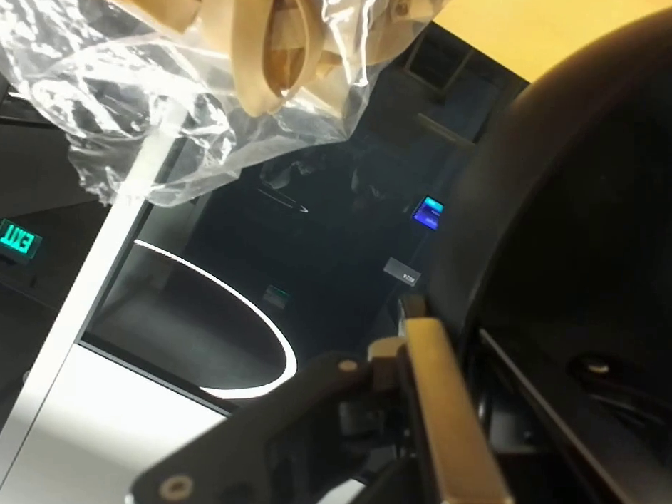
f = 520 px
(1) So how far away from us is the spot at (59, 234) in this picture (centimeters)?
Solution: Roughly 415.0 centimeters.
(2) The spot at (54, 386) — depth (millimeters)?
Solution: Maybe 2294 millimeters.
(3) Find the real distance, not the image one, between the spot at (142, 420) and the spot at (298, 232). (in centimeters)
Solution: Somewhere around 157.9 centimeters.
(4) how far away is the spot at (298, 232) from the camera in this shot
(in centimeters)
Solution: Around 345.7 centimeters.
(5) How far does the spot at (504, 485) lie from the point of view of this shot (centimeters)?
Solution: Approximately 7.5 centimeters.
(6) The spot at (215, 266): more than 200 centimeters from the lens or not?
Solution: yep
